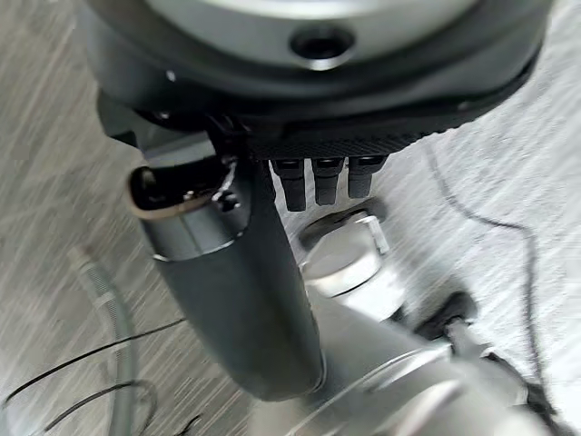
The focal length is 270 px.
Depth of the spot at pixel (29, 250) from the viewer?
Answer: ~27.5 inches
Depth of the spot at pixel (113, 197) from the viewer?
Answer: ~25.3 inches
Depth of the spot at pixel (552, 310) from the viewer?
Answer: ~22.3 inches
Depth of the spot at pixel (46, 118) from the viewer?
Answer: ~24.4 inches
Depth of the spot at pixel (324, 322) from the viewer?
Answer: ~7.5 inches
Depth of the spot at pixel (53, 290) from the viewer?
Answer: ~28.1 inches
